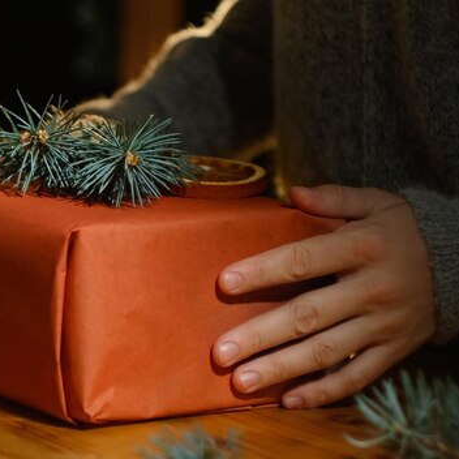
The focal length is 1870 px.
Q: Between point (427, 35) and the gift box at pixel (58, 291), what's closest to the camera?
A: gift box at pixel (58, 291)
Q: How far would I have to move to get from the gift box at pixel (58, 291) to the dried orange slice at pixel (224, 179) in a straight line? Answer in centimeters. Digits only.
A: 15.6
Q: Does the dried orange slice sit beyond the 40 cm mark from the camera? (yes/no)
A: Yes
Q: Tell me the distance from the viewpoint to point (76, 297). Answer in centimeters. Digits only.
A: 88.0
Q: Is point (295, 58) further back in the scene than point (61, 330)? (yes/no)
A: Yes
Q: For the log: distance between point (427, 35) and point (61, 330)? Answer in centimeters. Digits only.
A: 32.4
